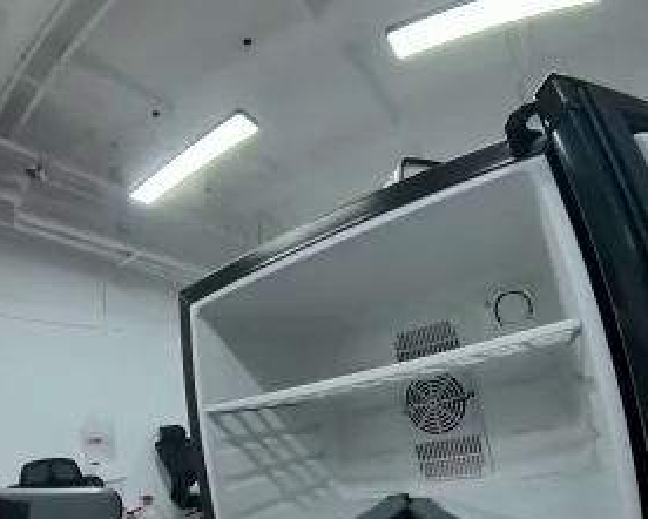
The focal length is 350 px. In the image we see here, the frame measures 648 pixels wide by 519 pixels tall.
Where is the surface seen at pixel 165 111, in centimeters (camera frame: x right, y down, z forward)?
(-138.1, -128.1, 304.3)

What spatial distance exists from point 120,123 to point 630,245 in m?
3.69

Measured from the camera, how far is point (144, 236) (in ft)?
11.84

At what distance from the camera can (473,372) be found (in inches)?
14.74

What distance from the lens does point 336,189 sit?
449.5cm

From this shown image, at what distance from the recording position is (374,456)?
16.61 inches

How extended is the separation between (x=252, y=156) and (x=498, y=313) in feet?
12.17

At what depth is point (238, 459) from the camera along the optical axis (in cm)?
35.1

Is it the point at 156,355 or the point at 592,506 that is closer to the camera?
the point at 592,506

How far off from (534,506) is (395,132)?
3771mm

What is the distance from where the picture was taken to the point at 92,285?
331.9 centimetres

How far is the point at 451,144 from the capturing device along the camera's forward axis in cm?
384.2

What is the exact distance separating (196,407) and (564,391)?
1.305ft

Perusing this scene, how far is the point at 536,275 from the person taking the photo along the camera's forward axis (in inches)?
13.75

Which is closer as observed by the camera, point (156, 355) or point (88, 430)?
point (88, 430)

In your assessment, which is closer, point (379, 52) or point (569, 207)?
point (569, 207)

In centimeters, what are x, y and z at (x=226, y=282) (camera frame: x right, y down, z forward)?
(-9.8, 2.2, 36.2)
